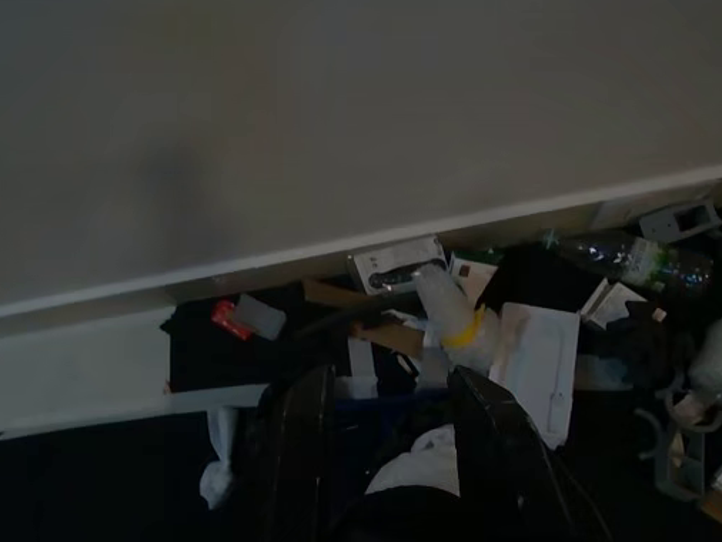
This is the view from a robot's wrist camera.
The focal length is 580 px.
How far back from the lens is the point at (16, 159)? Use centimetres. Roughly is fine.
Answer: 45
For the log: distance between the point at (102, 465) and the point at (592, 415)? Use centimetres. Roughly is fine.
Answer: 58
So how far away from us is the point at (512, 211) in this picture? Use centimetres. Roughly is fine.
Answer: 62
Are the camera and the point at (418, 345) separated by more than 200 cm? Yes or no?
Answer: No.
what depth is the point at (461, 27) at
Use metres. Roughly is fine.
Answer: 0.38
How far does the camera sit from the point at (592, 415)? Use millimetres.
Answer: 607
